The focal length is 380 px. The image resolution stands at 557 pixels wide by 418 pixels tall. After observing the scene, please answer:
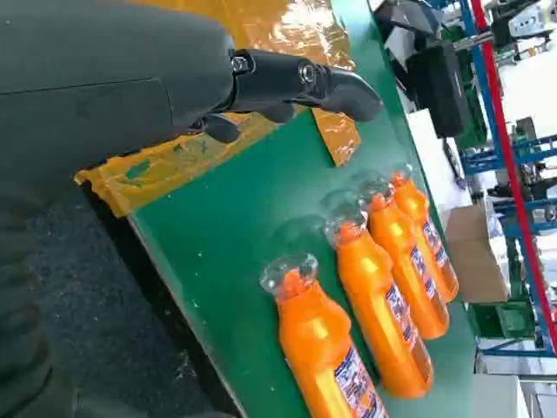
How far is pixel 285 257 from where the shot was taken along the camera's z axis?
0.422m

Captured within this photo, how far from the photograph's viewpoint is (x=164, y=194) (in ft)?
1.066

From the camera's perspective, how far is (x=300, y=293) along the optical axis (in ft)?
1.296

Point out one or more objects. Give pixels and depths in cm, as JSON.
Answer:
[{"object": "yellow sheet", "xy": [203, 148], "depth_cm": 36.5}]

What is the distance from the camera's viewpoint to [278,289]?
1.284 feet
